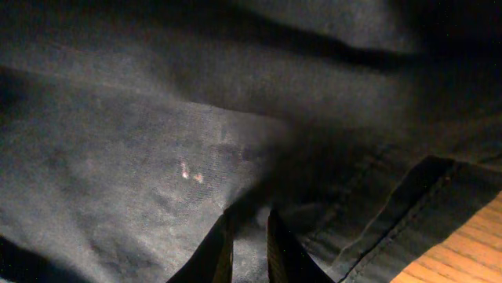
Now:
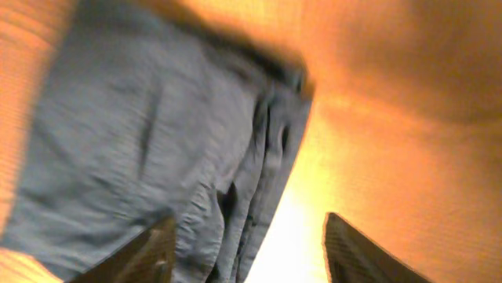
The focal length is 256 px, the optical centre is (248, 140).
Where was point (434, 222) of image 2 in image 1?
out of view
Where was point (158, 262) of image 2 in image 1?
on the gripper
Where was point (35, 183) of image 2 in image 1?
out of view
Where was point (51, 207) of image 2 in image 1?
out of view
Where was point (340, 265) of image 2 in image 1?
on the gripper
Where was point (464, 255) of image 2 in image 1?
out of view
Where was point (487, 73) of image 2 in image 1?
out of view
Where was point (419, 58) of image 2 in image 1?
out of view
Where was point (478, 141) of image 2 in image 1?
out of view
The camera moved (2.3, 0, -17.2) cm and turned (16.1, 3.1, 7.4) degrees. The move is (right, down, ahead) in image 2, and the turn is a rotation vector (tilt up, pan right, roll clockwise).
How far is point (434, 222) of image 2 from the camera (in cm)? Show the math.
In image 1: out of view, so can't triangulate
Depth by eye: about 22.9 cm
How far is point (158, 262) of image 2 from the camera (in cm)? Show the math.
In image 1: it moves with the camera, so can't triangulate
Depth by eye: about 7.8 cm
